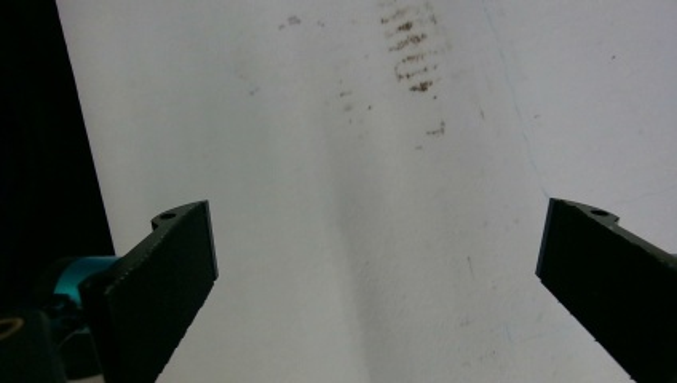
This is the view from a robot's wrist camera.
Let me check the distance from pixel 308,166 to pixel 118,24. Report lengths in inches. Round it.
7

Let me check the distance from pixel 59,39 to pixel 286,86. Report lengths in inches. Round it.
7

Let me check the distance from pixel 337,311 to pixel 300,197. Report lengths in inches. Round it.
3

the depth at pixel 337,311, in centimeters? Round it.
24

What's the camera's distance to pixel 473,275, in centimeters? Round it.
24

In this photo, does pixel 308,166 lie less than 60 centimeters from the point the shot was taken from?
yes

